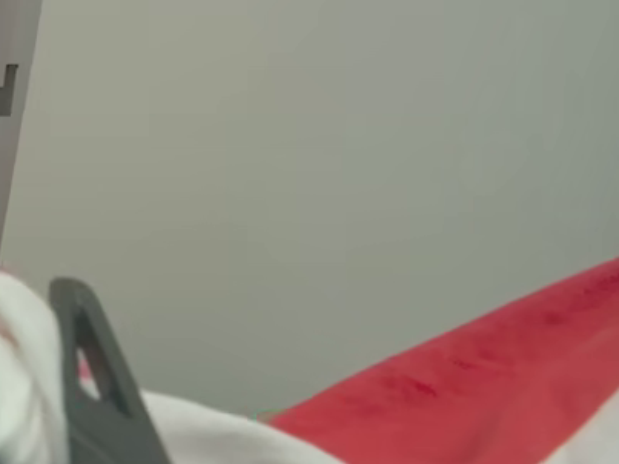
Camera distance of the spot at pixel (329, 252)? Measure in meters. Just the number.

0.721

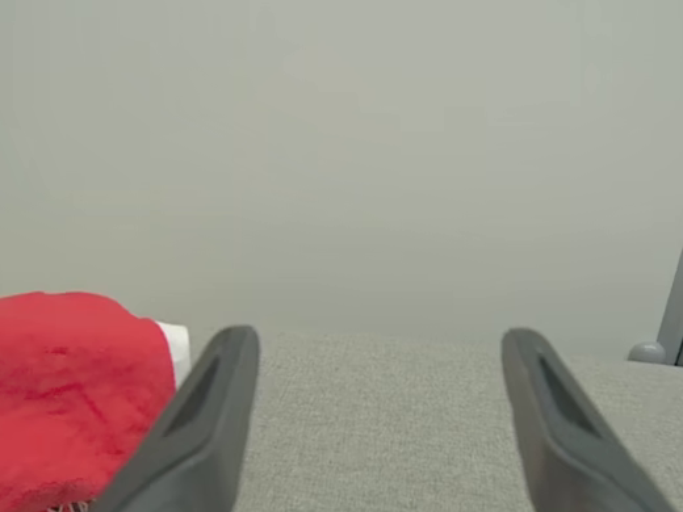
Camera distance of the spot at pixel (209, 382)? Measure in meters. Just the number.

0.092

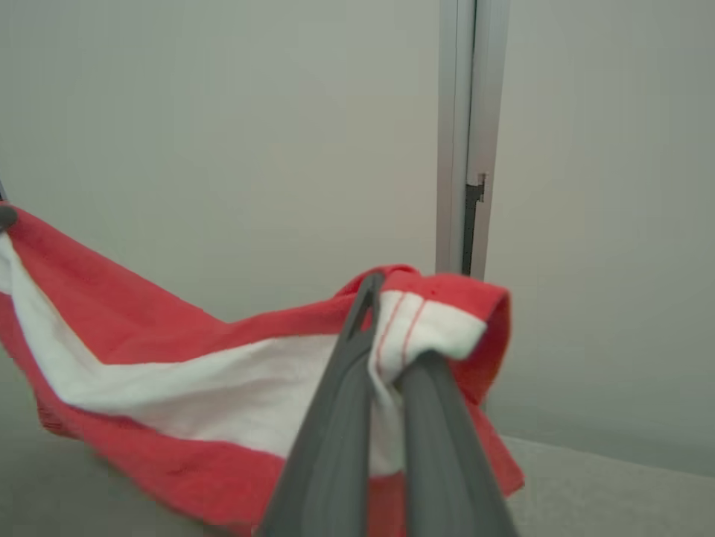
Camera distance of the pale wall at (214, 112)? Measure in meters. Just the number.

0.521

